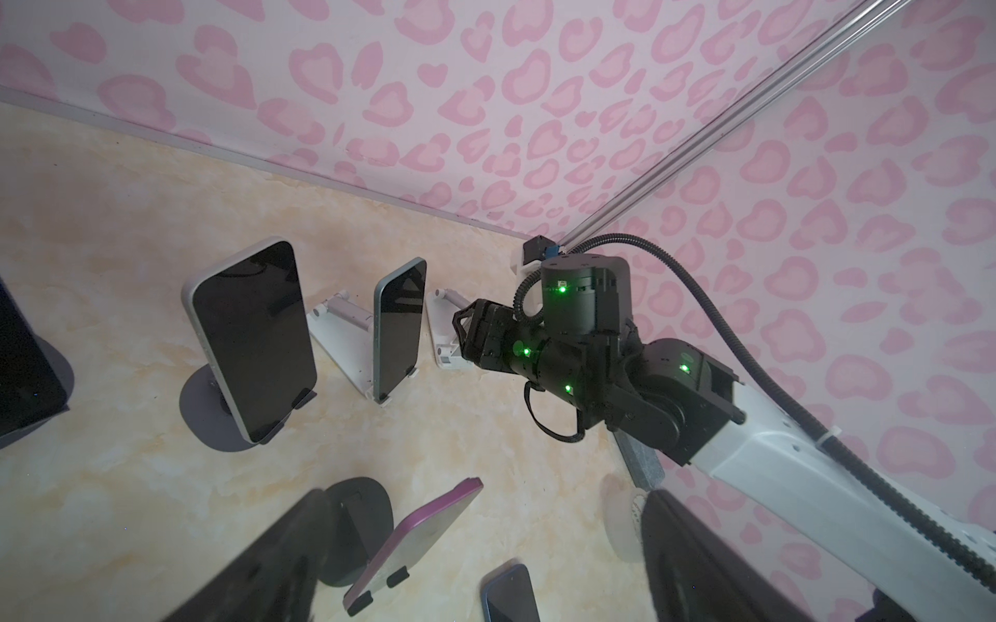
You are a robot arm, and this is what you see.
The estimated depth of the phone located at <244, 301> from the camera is 8.6 inches.
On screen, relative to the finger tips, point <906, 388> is higher.
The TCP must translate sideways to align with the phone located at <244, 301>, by 6.0 inches to the left.
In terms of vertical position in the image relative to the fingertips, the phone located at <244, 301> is further up.
